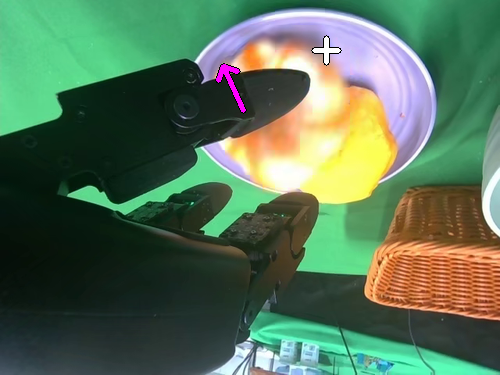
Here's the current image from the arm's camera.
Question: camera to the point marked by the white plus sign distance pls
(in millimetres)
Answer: 200

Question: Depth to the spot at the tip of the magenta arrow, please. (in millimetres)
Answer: 208

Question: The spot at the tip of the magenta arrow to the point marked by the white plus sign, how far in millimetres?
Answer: 69

